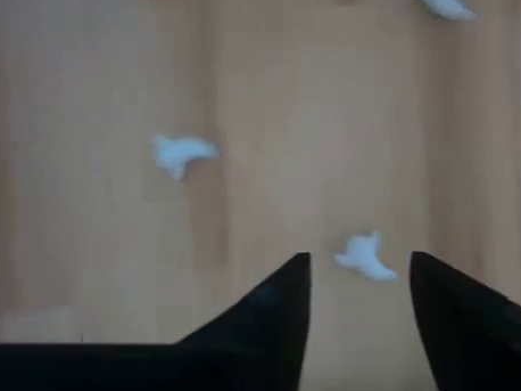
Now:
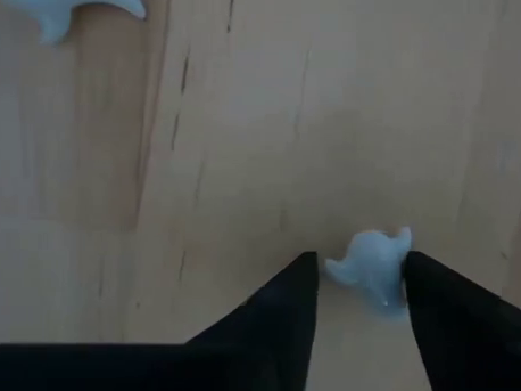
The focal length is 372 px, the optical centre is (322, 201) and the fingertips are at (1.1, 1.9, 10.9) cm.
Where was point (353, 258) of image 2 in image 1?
[351, 252]
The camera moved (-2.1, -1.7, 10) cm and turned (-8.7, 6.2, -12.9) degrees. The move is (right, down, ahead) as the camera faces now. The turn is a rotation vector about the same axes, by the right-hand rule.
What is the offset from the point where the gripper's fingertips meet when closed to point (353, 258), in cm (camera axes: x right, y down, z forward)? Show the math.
Same point in image 1: (351, 252)
Lens distortion: small
Without the rotation = (351, 252) rotated by (8.7, -6.2, 12.9) degrees = (305, 196)
Disparity in y = 196 - 258 = -62 px
Pixels from centre = 196 - 201 = -5 px
Depth = (focal length × move down - pixels from centre × move ahead) / disparity = (372 × (-1.7) - (-5) × 10) / (-62) = (-632.4 - (-50)) / (-62) = -582.4 / (-62) = 9.4 cm
Right of the camera = (x - centre x) × depth / focal length = (353 - 322) × 9.4 / 372 = 0.8 cm
Down from the camera = (y - centre y) × depth / focal length = (258 - 201) × 9.4 / 372 = 1.4 cm
Offset = (right, down, depth) - fingertips = (0.8, 1.4, 9.4) - (1.1, 1.9, 10.9) = (-0.3, -0.5, -1.5) cm
Between the fingers? yes
